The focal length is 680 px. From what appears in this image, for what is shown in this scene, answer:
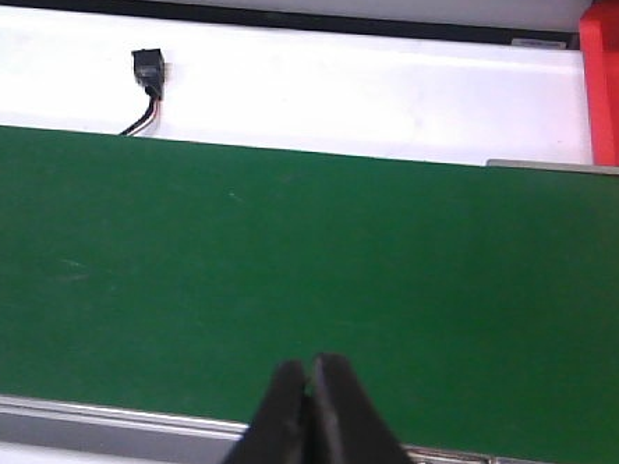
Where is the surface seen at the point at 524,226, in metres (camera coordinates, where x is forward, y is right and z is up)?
(0.330, 0.103, 0.003)

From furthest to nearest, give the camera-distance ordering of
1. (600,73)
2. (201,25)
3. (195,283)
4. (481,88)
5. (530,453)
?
(201,25) > (481,88) > (600,73) > (195,283) > (530,453)

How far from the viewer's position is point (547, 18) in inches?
19.03

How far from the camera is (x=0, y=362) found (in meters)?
0.302

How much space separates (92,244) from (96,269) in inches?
0.57

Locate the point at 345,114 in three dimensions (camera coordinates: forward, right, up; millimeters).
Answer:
(467, 24, 80)

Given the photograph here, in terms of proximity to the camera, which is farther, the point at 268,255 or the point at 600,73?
the point at 600,73

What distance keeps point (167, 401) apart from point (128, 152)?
140 millimetres

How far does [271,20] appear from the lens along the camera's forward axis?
52.2cm

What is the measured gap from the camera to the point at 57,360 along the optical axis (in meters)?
0.301

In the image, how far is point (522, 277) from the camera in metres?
0.315

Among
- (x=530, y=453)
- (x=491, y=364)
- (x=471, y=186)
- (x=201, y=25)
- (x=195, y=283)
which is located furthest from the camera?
(x=201, y=25)

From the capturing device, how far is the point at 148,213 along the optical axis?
342 millimetres

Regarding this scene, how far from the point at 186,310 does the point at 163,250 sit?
0.035 m

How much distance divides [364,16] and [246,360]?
0.308 metres

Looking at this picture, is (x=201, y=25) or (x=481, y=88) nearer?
(x=481, y=88)

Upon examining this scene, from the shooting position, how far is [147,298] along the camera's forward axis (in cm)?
31.6

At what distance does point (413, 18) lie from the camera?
19.79 inches

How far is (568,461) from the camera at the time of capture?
0.883ft

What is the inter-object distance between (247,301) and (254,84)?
22.1cm

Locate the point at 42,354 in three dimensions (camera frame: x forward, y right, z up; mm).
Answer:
(303, -117, -54)

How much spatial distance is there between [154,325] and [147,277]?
0.082 feet

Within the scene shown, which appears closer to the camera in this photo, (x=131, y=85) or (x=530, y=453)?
(x=530, y=453)
